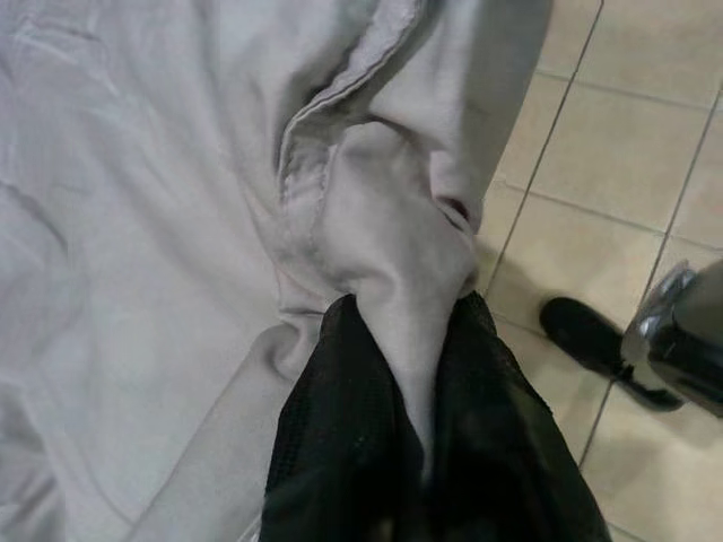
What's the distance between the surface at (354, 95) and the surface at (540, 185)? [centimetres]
I get 68.7 centimetres.

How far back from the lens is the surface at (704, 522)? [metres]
Roughly 0.575 metres.

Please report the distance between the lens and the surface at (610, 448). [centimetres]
That's 61.4 centimetres.

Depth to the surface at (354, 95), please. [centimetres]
Roughly 9.1 centimetres.

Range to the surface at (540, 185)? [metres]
About 0.712 metres from the camera.

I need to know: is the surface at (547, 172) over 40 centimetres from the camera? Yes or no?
Yes

